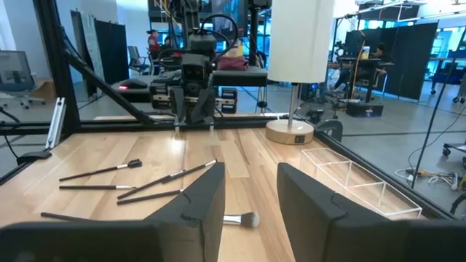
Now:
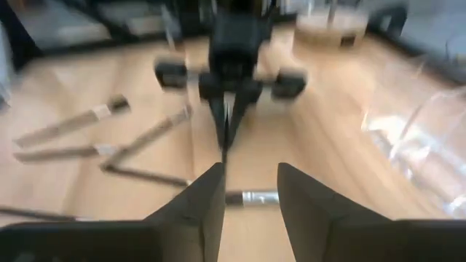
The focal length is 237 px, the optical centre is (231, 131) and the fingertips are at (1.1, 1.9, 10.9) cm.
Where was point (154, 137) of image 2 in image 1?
[158, 184]
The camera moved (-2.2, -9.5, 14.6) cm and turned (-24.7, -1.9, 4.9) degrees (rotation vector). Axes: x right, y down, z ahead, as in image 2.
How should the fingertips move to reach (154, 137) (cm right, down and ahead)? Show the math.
Same point in image 1: (158, 184)
Lens distortion: small
With the camera's turn undone = (158, 184) rotated by (24.7, 1.9, -4.9) degrees = (167, 86)
Parallax in y = 86 − 137 = -51 px
Pixels from centre = 86 − 131 = -45 px
Depth = (focal length × move down − pixels from centre × move ahead) ÷ parallax = (237 × (-9.5) − (-45) × 14.6) ÷ (-51) = (-2251.5 − (-657)) ÷ (-51) = -1594.5 ÷ (-51) = 31.3 cm
Right of the camera = (x − centre x) × depth ÷ focal length = (154 − 231) × 31.3 ÷ 237 = -10.2 cm
Down from the camera = (y − centre y) × depth ÷ focal length = (137 − 131) × 31.3 ÷ 237 = 0.8 cm
Offset = (right, down, depth) − fingertips = (-10.2, 0.8, 31.3) − (1.1, 1.9, 10.9) = (-11.3, -1.1, 20.4) cm
Between the fingers? no
